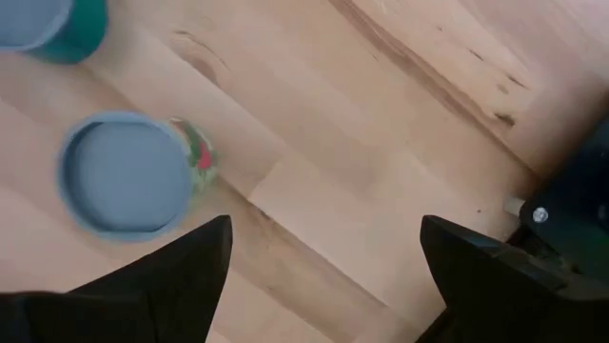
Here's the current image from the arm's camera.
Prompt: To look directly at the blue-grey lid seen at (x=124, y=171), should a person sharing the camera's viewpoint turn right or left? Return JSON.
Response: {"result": "left"}

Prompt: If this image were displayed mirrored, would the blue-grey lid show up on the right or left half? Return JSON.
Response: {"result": "right"}

